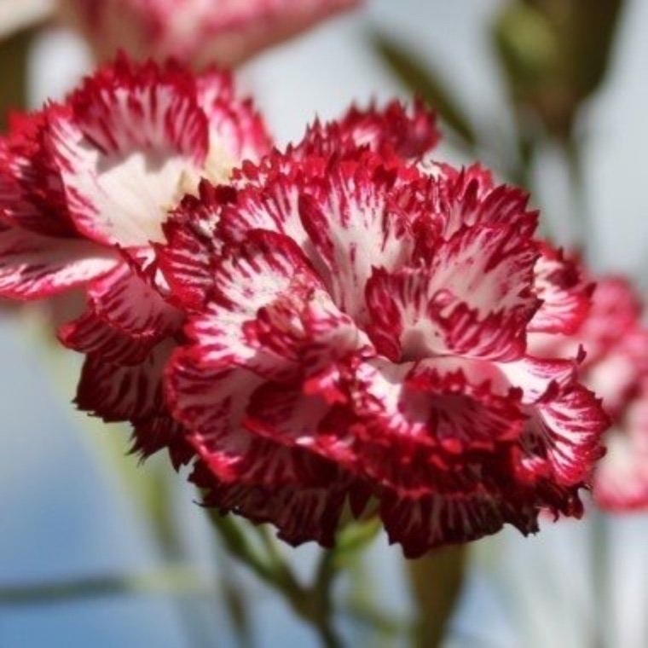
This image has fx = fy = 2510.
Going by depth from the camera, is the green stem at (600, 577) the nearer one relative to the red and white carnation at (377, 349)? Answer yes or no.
No
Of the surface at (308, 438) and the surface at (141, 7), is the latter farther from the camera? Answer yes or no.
Yes
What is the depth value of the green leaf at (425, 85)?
The camera is 414 millimeters from the green leaf at (425, 85).
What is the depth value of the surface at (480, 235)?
The depth is 244 millimeters.
